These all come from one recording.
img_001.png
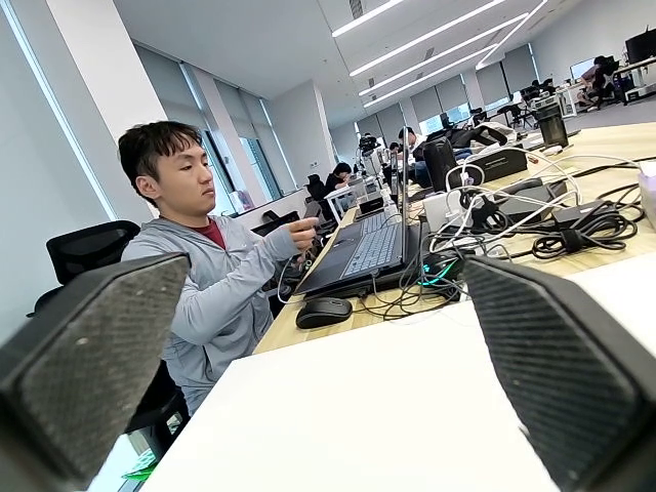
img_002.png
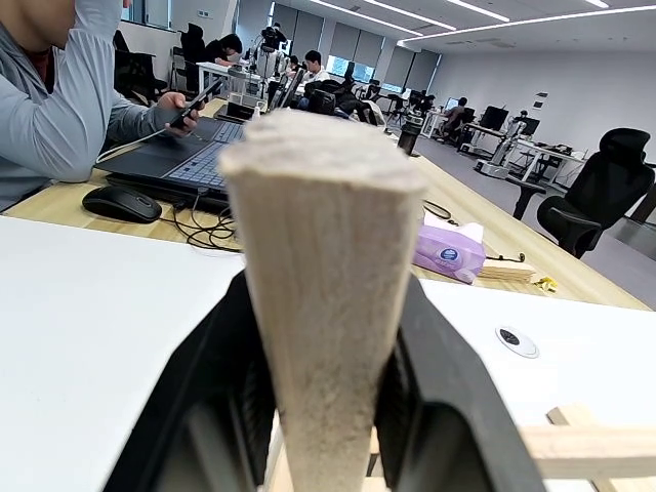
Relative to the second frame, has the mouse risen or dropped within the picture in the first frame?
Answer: Dropped
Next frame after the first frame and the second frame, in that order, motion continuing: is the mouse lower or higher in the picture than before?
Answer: Higher
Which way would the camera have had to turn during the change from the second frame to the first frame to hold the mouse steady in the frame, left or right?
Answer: Right
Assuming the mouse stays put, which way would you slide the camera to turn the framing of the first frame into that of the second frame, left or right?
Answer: Right
